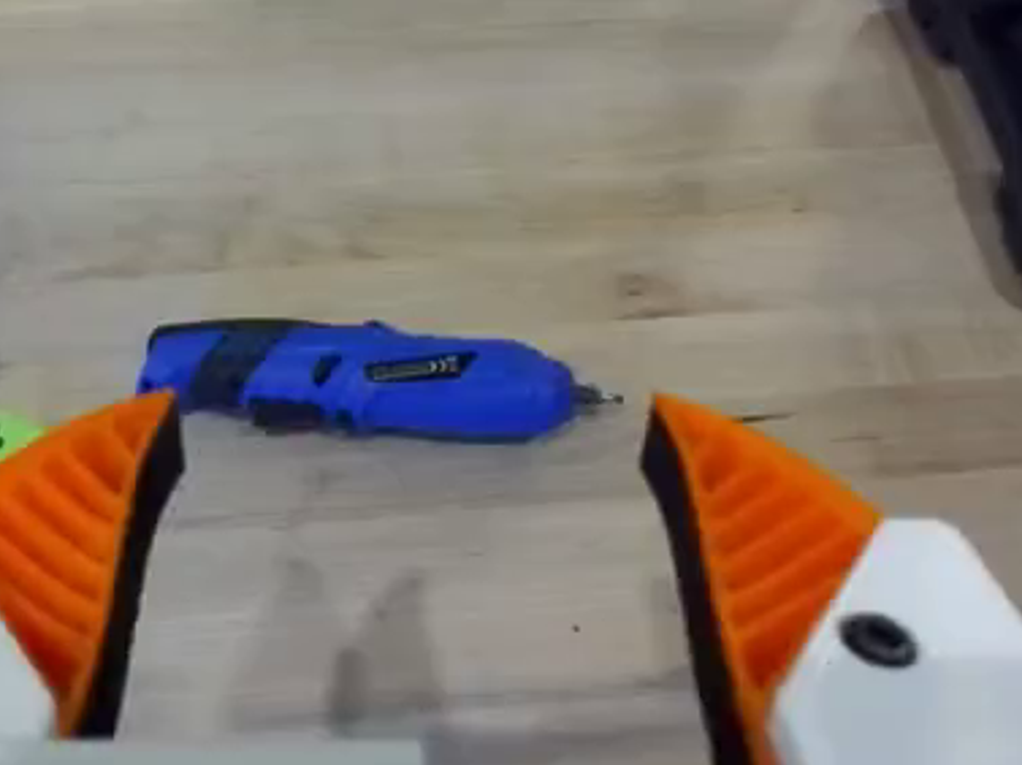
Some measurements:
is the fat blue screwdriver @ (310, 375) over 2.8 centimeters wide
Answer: yes
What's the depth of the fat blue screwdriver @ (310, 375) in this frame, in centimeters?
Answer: Close to 45.4 centimeters.
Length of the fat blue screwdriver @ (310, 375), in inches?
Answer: It measures roughly 8.8 inches.
